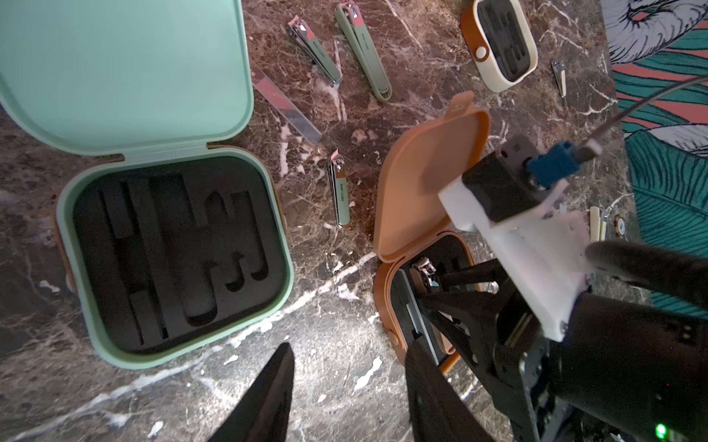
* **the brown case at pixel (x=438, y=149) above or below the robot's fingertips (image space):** Above.
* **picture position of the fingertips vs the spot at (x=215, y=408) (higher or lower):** Higher.
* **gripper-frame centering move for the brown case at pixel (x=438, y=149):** Right: 63 mm / up: 49 mm.
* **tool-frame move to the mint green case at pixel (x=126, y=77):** Left: 112 mm / up: 90 mm / forward: 79 mm.
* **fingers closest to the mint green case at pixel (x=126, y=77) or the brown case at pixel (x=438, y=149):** The brown case.
